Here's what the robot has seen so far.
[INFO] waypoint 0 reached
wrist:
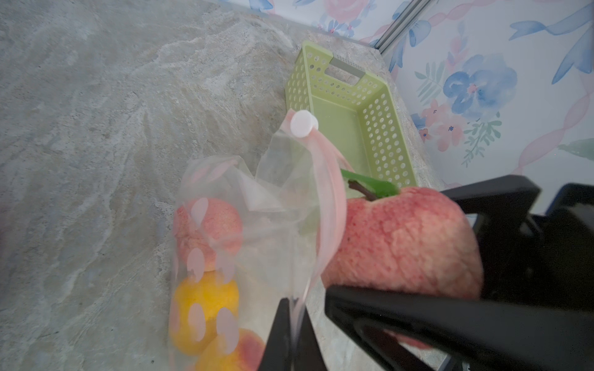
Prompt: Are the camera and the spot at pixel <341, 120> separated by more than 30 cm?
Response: yes

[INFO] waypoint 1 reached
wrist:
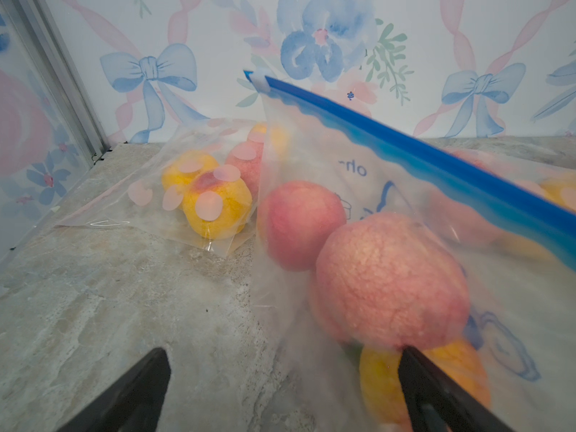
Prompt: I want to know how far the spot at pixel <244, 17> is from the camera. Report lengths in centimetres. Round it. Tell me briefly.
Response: Roughly 35 cm from the viewpoint.

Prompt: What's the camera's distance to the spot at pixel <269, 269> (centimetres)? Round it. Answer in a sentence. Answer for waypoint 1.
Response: It's roughly 22 cm from the lens.

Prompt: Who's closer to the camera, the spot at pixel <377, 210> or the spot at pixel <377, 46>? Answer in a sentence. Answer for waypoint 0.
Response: The spot at pixel <377, 210> is nearer the lens.

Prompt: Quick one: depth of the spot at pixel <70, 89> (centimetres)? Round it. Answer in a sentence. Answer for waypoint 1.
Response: That's 37 cm.

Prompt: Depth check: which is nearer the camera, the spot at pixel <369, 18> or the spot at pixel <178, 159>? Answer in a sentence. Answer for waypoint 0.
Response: That would be the spot at pixel <178, 159>.

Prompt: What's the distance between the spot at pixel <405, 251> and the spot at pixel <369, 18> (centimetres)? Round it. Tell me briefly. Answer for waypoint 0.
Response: Roughly 72 cm.

